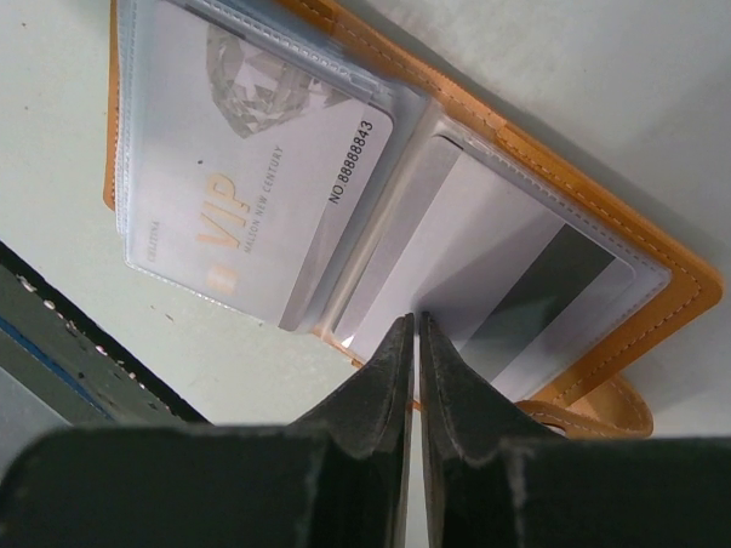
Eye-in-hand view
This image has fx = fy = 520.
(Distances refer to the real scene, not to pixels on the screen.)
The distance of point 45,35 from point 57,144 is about 4.1 cm.
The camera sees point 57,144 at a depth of 19.5 cm.
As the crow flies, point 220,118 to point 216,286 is 5.8 cm.
